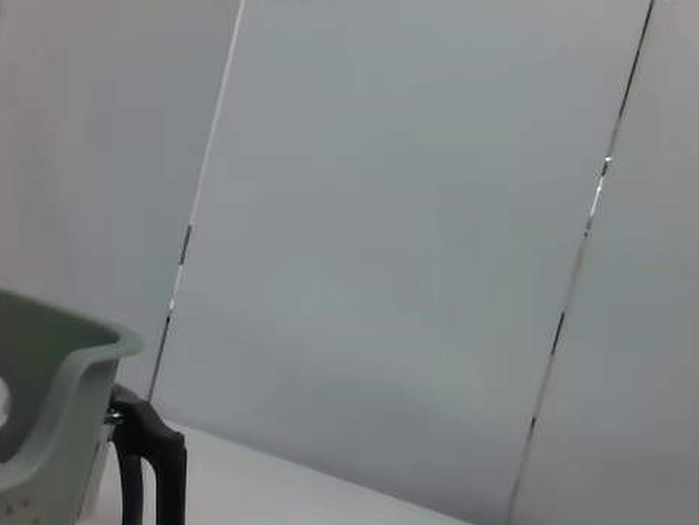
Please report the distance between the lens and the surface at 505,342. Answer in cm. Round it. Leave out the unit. 92
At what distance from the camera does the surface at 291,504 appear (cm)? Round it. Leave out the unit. 82
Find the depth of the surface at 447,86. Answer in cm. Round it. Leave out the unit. 94
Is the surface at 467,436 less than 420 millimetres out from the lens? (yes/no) no
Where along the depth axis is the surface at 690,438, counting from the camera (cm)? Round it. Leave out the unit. 89
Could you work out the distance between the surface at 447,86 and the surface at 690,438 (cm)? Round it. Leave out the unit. 41
